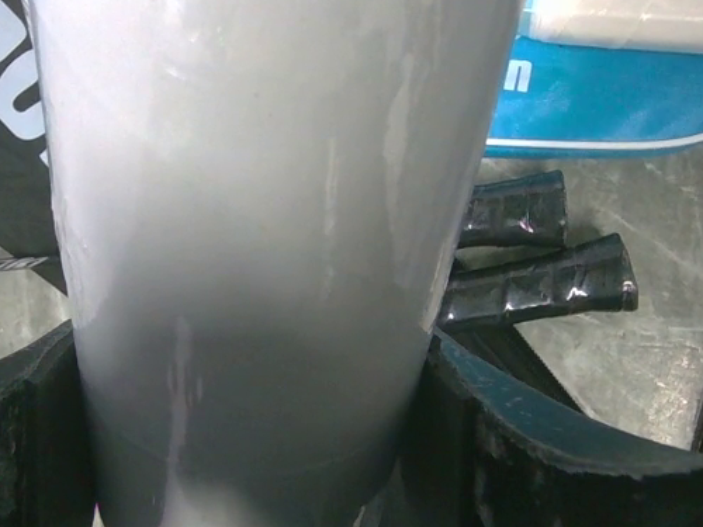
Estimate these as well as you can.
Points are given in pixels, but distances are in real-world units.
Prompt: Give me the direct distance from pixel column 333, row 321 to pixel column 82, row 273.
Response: 3.4 cm.

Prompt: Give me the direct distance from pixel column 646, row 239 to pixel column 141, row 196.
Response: 24.4 cm.

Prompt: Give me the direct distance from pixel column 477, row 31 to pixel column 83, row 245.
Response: 5.4 cm.

